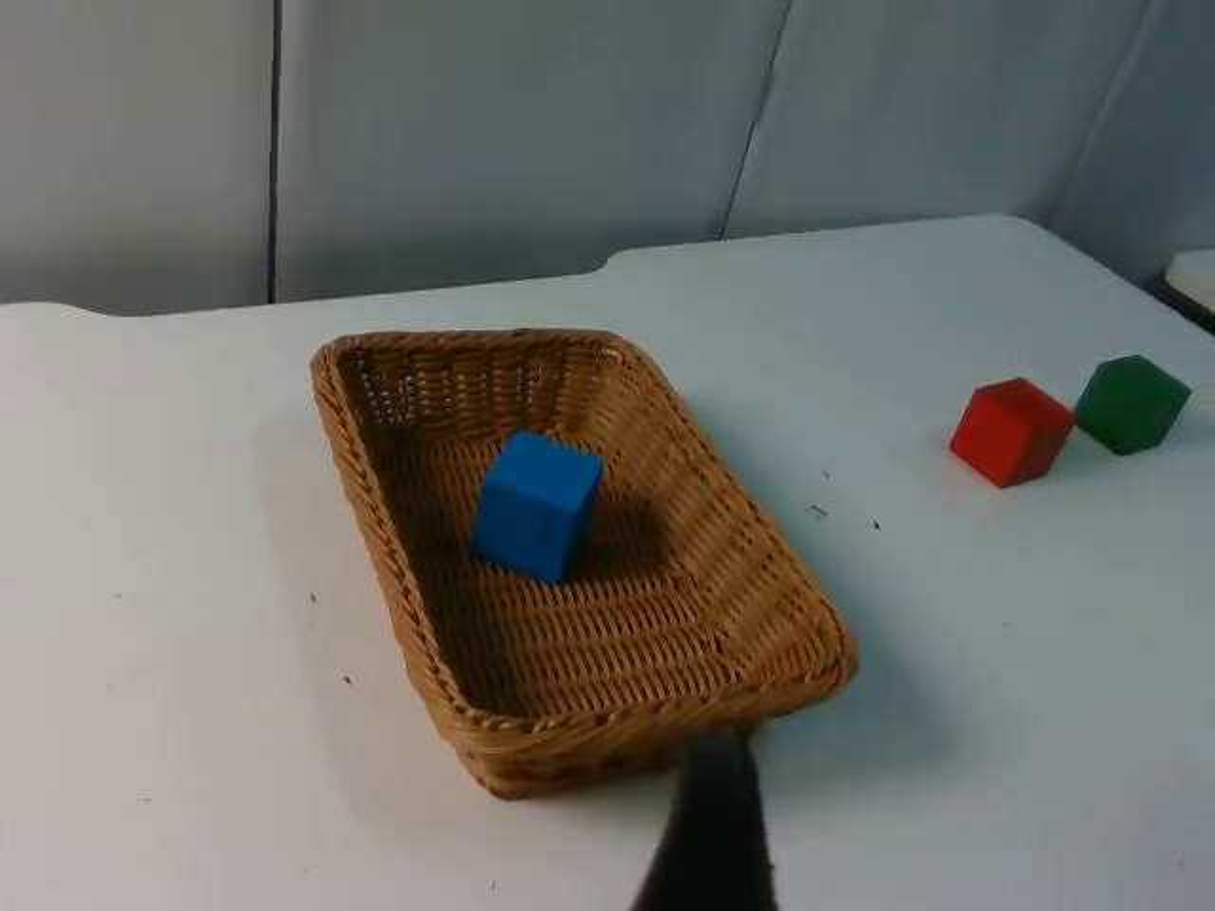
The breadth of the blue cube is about 2.1 in.
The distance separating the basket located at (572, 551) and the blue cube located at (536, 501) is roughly 1.4 in.
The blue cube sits 22.1 in from the camera.
